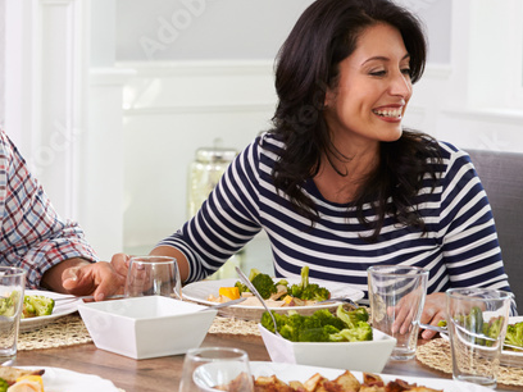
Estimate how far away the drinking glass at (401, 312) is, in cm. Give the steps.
Edges: (397, 265), (397, 360)
Actual size ~ 12.2 cm
Apparent size = 360 - 265 = 95 px
Focal length ~ 1360 px
Depth = focal length * actual size / apparent size = 1360 * 12.2 / 95 = 174.7 cm
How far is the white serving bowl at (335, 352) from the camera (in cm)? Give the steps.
Edges: (263, 341), (394, 347)
Actual size ~ 16.1 cm
Apparent size = sqrt((394 - 263)**2 + (347 - 341)**2) = 131 px
Depth = focal length * actual size / apparent size = 1360 * 16.1 / 131 = 167.1 cm
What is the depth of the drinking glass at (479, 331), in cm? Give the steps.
Edges: (479, 288), (479, 384)
Actual size ~ 11.7 cm
Apparent size = 384 - 288 = 96 px
Depth = focal length * actual size / apparent size = 1360 * 11.7 / 96 = 165.7 cm
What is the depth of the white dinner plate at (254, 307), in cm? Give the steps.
Edges: (182, 295), (364, 298)
Actual size ~ 27.8 cm
Apparent size = sqrt((364 - 182)**2 + (298 - 295)**2) = 182 px
Depth = focal length * actual size / apparent size = 1360 * 27.8 / 182 = 207.7 cm
